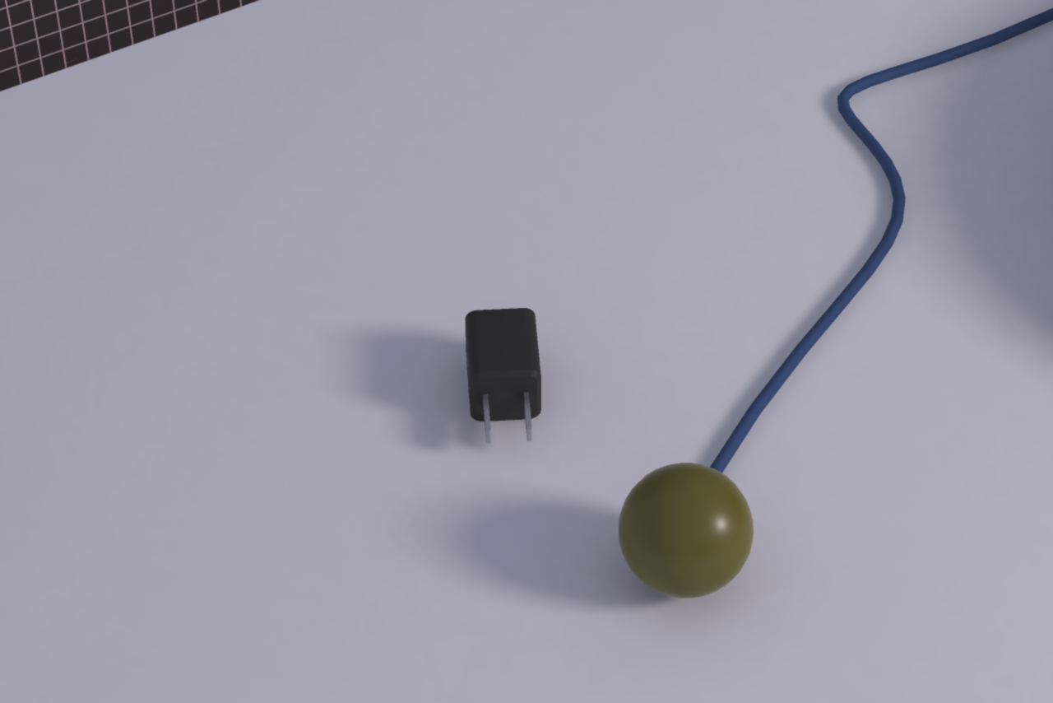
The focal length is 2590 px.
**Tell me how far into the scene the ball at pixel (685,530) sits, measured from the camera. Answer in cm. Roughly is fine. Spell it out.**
Seventy-four centimetres.

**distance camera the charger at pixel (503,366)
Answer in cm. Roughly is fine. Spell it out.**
Eighty-one centimetres.

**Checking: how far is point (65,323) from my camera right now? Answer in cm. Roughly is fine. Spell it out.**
Eighty-five centimetres.

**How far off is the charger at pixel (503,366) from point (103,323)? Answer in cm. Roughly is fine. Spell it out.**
Fourteen centimetres.

